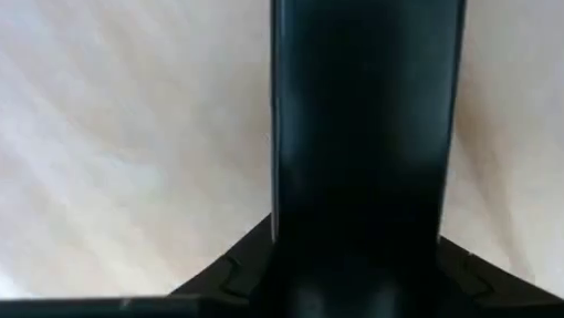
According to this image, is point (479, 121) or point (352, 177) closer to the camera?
point (352, 177)

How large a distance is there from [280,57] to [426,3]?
26 millimetres

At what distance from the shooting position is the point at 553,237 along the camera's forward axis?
0.12m

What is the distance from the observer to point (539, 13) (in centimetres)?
9.3

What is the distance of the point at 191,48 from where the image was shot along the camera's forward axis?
4.30 inches

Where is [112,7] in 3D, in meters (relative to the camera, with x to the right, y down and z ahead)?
(-0.050, -0.045, 0.108)

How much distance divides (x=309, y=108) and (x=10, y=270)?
16.1cm

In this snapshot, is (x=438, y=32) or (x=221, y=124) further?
(x=221, y=124)

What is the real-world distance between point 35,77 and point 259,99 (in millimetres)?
74

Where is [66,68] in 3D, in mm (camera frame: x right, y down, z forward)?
(-69, -29, 117)

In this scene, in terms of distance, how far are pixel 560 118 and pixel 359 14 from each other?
8.3 cm

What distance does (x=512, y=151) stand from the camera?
10.8 cm

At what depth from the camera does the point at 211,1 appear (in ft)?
0.34

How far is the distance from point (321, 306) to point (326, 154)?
3.3 centimetres

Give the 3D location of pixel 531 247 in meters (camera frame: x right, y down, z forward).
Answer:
(0.087, 0.031, 0.120)

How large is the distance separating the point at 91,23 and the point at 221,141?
2.07 inches

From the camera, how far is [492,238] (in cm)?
12.1

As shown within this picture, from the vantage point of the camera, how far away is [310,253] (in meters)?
0.07

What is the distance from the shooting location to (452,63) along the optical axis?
6.2cm

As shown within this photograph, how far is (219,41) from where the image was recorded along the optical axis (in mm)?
107

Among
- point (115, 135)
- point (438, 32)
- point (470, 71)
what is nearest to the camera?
point (438, 32)

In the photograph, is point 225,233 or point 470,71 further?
point 225,233

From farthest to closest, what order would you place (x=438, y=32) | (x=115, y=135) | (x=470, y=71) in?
(x=115, y=135), (x=470, y=71), (x=438, y=32)
